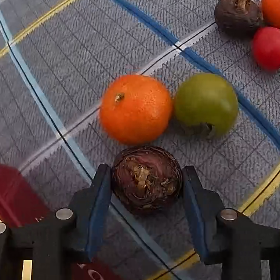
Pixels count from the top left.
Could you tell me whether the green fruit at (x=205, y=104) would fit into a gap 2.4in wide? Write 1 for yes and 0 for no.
1
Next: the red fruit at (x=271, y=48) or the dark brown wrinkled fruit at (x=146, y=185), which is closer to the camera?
dark brown wrinkled fruit
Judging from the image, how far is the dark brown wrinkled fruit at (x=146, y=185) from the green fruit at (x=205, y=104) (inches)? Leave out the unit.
1.9
